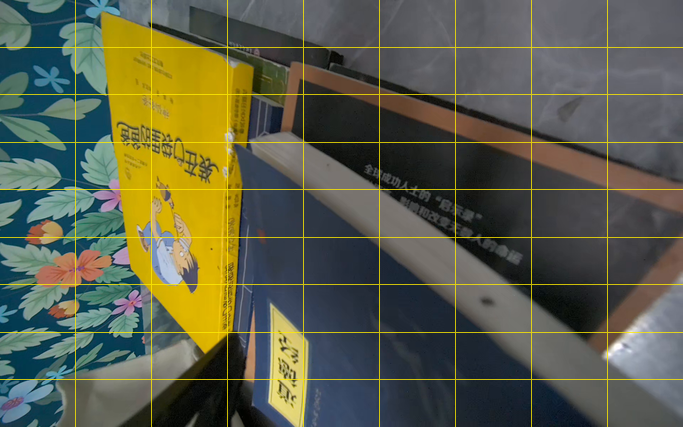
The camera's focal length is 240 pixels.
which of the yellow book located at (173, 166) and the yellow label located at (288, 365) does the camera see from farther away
the yellow book

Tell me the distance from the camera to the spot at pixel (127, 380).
Close to 0.280 m.

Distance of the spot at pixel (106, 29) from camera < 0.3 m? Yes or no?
Yes.

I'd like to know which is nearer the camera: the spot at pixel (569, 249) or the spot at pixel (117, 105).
I'd say the spot at pixel (569, 249).

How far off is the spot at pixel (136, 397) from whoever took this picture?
Close to 0.275 m.

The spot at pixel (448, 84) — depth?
Looks like 0.114 m.

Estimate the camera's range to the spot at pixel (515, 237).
Close to 0.078 m.

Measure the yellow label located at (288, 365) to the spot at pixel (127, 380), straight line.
Estimated: 0.302 m.

